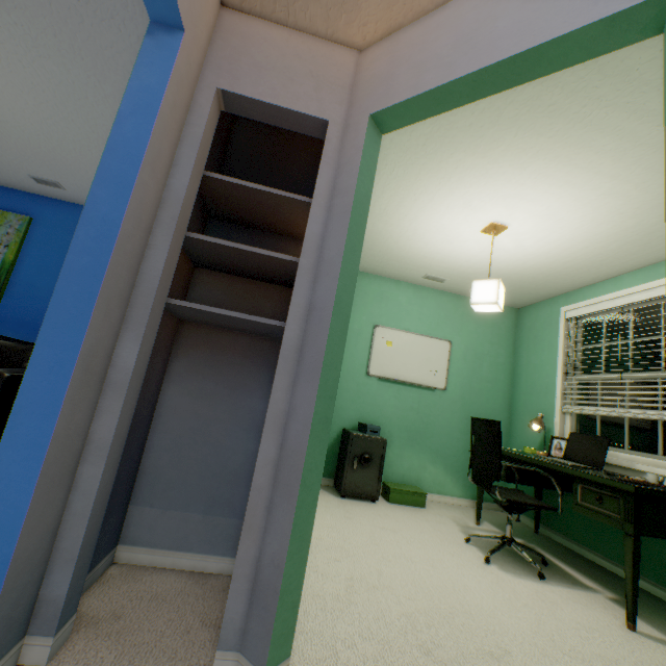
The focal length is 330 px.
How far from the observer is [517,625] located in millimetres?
1655

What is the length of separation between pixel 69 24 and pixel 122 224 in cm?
150

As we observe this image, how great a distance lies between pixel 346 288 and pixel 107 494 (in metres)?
1.13

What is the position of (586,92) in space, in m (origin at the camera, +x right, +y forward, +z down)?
(1.17, 1.54, -1.11)

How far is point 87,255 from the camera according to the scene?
102 centimetres

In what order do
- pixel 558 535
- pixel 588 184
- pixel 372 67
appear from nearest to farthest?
1. pixel 372 67
2. pixel 588 184
3. pixel 558 535

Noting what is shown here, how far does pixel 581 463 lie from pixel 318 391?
270 centimetres

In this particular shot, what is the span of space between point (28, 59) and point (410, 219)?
264 cm

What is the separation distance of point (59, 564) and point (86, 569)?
12 centimetres

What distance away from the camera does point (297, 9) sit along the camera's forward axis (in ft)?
4.66

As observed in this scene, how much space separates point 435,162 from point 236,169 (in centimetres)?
125

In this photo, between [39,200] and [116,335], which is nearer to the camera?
[116,335]

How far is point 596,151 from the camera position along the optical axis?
6.03 feet

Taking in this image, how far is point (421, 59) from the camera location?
1305 mm

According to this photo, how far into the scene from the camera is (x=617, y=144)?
69.7 inches

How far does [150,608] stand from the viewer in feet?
4.31

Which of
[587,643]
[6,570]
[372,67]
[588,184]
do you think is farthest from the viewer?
[588,184]

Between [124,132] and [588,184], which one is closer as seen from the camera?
[124,132]

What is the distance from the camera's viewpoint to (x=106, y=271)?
102cm

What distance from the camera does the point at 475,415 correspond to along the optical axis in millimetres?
4051

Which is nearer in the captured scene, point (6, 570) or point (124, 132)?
point (6, 570)

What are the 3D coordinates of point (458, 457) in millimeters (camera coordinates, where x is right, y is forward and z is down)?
(1481, 3932, 1468)

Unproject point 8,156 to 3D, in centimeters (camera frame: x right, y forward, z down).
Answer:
(-291, 298, -158)
